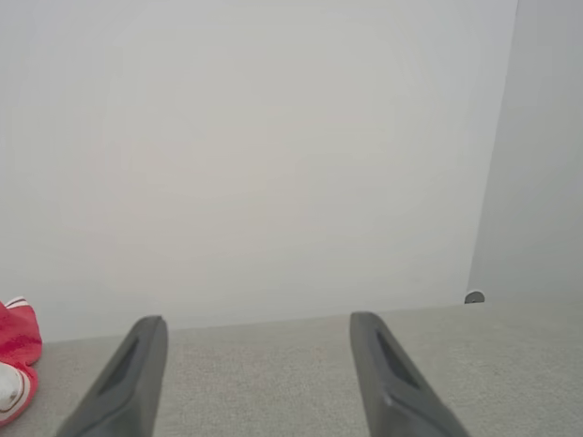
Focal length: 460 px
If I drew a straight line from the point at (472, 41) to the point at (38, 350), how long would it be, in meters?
0.684 meters.
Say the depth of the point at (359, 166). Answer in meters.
0.696 meters.
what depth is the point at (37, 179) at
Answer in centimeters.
58.9 centimeters.
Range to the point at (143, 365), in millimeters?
82 millimeters.
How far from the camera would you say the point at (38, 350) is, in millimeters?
430 millimeters.
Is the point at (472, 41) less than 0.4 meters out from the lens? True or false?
False.
